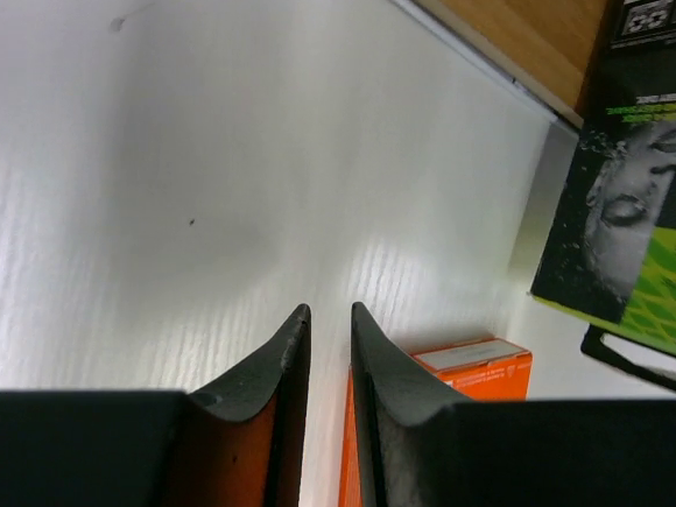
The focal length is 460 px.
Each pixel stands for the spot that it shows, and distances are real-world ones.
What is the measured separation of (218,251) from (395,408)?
0.11 m

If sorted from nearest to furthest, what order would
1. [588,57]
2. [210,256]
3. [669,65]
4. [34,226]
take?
1. [34,226]
2. [210,256]
3. [669,65]
4. [588,57]

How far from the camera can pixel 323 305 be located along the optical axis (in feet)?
0.64

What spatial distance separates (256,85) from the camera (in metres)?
0.16

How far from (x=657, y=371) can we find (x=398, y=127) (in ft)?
0.47

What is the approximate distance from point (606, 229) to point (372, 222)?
10.5cm

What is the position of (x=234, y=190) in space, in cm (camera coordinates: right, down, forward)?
(-3.7, -2.3, 16.4)

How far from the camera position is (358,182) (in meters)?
0.19

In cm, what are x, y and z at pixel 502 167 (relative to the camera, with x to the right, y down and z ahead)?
(8.3, -4.4, 23.2)

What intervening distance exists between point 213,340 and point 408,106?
12.5 cm

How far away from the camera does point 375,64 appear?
0.601 ft

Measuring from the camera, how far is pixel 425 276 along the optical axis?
220mm

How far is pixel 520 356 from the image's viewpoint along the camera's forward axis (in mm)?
234

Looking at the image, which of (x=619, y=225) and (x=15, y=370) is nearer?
(x=15, y=370)

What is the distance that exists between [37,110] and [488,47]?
175 millimetres

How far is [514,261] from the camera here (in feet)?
0.82

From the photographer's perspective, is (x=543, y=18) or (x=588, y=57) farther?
(x=588, y=57)

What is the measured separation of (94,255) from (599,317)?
0.20m

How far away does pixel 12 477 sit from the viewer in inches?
1.18

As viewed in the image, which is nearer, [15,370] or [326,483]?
[15,370]

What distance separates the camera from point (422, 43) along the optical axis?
0.19 meters

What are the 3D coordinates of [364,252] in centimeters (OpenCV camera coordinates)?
(1.1, -0.1, 19.9)

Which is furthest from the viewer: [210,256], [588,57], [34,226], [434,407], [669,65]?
[588,57]
